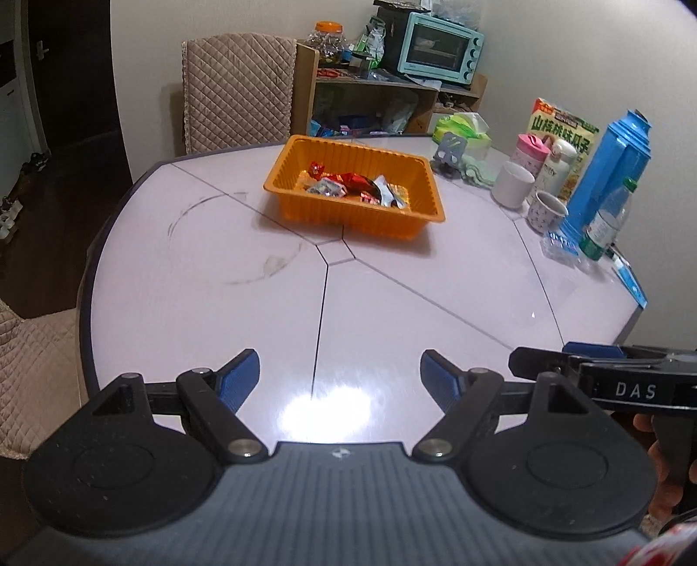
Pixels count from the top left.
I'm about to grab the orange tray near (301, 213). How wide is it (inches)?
11.0 in
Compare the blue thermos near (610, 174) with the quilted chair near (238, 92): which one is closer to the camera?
The blue thermos
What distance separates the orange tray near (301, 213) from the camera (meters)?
0.507 m
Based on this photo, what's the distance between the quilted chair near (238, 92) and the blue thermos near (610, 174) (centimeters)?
121.6 cm
